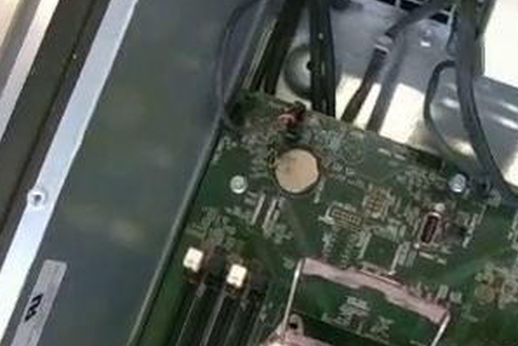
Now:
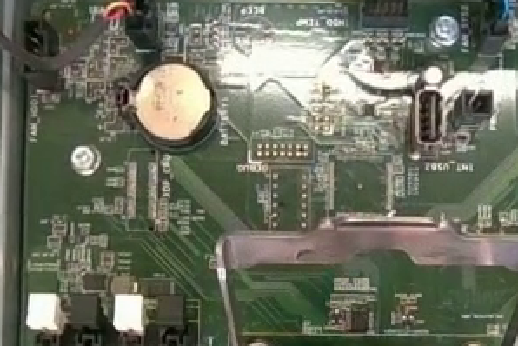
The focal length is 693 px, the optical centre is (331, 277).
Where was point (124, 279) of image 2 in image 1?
[236, 255]
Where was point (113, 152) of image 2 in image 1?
[254, 184]
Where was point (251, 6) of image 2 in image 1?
[357, 131]
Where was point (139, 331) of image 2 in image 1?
[238, 286]
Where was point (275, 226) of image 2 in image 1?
[327, 257]
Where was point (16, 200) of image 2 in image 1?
[194, 193]
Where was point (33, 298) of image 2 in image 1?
[191, 250]
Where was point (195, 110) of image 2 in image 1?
[307, 179]
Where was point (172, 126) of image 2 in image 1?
[292, 183]
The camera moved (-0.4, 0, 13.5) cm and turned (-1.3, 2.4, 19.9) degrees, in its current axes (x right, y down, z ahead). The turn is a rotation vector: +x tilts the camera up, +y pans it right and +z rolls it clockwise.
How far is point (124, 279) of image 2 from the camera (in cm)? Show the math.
Match in image 1: (236, 255)
Lens distortion: small
Corrected for the turn = (236, 255) rotated by (1.3, -2.4, -19.9) degrees = (202, 278)
Parallax in x = 202 - 124 = 78 px
Pixels from centre = 202 - 331 = -129 px
Depth = (focal length × move right - pixels from centre × move ahead) / parallax = (693 × (-0.4) - (-129) × 13.5) / 78 = (-277.2 - (-1741.5)) / 78 = 1464.3 / 78 = 18.8 cm
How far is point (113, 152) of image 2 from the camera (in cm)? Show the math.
Match in image 1: (254, 184)
Lens distortion: small
Corrected for the turn = (254, 184) rotated by (1.3, -2.4, -19.9) degrees = (195, 205)
Parallax in x = 195 - 113 = 82 px
Pixels from centre = 195 - 331 = -136 px
Depth = (focal length × move right - pixels from centre × move ahead) / parallax = (693 × (-0.4) - (-136) × 13.5) / 82 = (-277.2 - (-1836)) / 82 = 1558.8 / 82 = 19.0 cm
